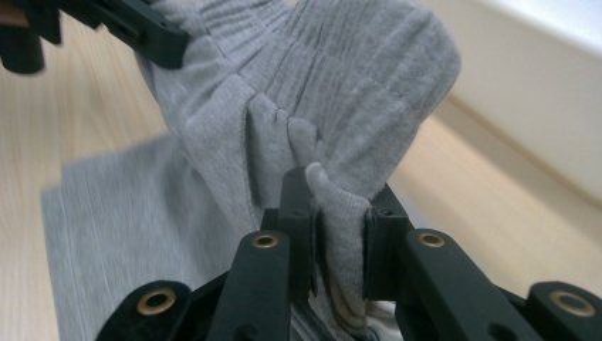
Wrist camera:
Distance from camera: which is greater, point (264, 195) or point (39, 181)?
Point (39, 181)

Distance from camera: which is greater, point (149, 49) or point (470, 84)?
Point (470, 84)

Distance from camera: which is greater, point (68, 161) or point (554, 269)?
Point (68, 161)

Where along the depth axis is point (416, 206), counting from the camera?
22.0 cm

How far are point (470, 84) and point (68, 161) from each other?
33.8 cm

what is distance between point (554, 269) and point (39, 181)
35.4 cm

